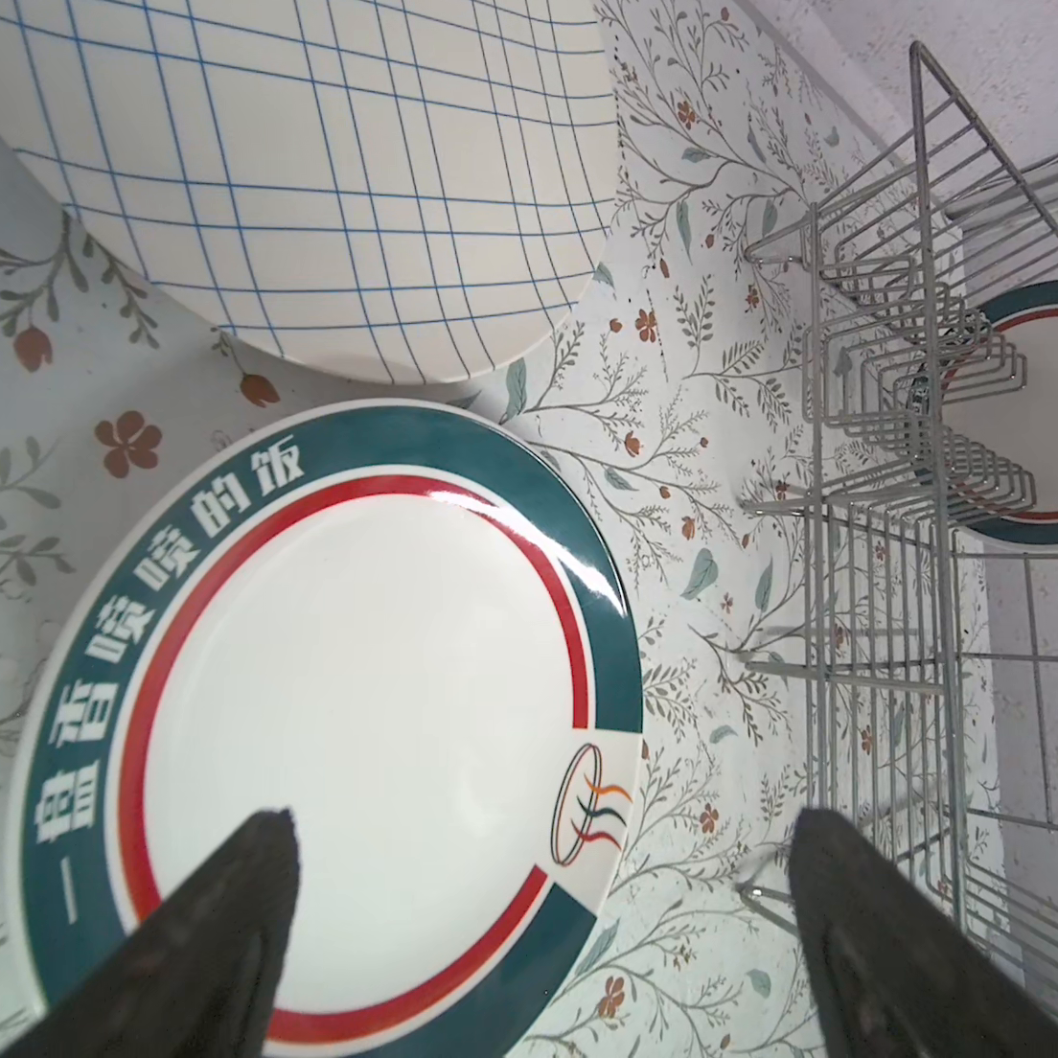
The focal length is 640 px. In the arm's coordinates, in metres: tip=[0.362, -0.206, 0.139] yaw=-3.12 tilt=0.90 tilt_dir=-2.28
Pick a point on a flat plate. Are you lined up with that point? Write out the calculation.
Flat plate: at (335, 703)
Going straight down, the gripper lands at: (280, 713)
Error right in the picture ≈ 0.017 m
Error up in the picture ≈ 0.000 m
Picture right, in the arm's axes = (cos(yaw), sin(yaw)) = (cos(-3.12), sin(-3.12)) = (-1.000, -0.022)
Picture up, in the arm's axes = (-sin(yaw), cos(yaw)) = (0.022, -1.000)
Move = error right · picture right + error up · picture up = 0.017 · (-1.000, -0.022) + 0.000 · (0.022, -1.000) = (-0.017, 0.000) m
Goal = tip + move = (0.362, -0.206) + (-0.017, 0.000) = (0.345, -0.206) m
Distance to move = √((-0.017)² + 0.000²) = 0.017 m
Lined up (within 0.02 m)? 0.017 < 0.02, so yes
